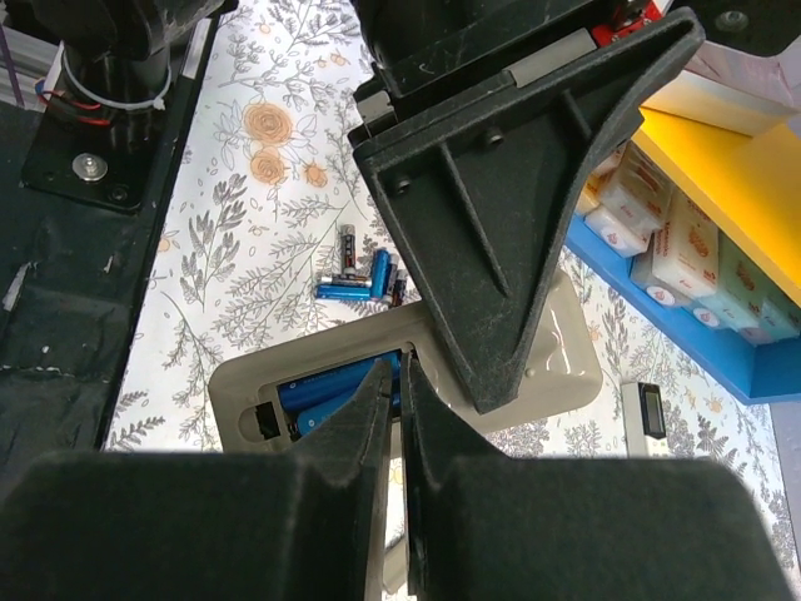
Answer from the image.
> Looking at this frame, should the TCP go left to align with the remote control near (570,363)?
no
